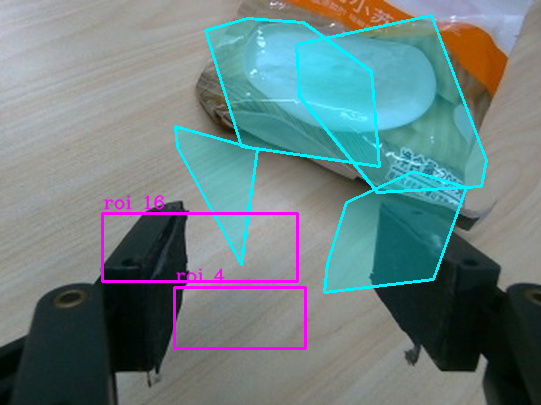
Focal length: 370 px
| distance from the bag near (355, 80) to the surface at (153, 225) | 0.12 m |
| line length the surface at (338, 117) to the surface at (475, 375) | 0.10 m |
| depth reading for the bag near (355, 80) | 0.16 m |
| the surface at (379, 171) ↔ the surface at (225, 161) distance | 0.07 m |
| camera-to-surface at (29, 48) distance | 0.18 m |
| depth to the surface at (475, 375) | 0.13 m |
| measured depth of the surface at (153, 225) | 0.08 m |
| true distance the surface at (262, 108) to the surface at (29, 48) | 0.13 m |
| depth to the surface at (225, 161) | 0.16 m |
